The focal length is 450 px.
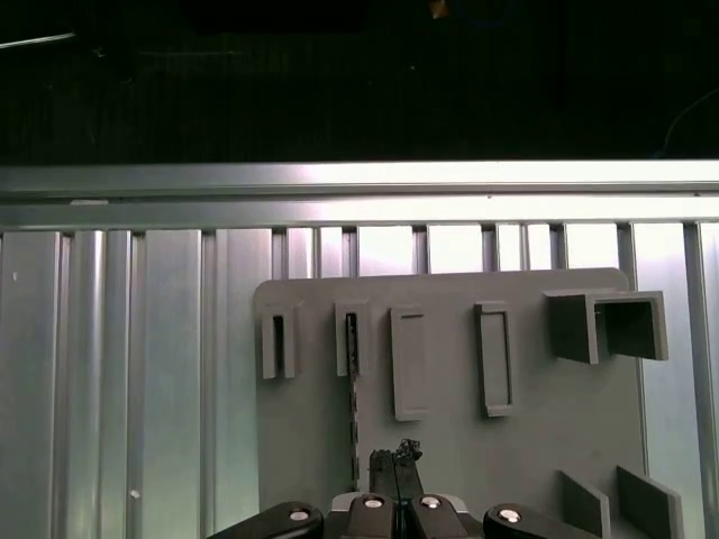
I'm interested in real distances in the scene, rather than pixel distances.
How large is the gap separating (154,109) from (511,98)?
86.6 cm

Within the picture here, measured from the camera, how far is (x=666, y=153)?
1.09m

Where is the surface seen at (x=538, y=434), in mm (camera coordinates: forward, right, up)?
(240, 98, -86)

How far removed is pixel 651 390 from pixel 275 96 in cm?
102.5

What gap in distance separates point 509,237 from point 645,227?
8.1 cm

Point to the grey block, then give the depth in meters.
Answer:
(528,439), 0.240 meters

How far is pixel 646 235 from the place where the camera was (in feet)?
0.84

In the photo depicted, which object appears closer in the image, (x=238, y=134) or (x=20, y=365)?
(x=20, y=365)

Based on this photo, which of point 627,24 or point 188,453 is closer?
point 188,453

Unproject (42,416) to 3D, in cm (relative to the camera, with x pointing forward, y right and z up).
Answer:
(23.9, -17.2, -7.6)

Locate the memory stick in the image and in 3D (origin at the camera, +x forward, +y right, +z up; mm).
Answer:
(354,393), at (226, -2, -60)

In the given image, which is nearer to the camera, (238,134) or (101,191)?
(101,191)

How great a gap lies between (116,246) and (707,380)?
1.128 ft

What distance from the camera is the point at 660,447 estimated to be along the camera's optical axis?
248 mm

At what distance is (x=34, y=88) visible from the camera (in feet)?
3.45

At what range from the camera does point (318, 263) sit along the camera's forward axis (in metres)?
0.25

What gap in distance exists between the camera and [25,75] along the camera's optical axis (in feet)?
3.45

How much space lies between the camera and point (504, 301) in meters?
0.24

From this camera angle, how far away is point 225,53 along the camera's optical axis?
1.07 meters
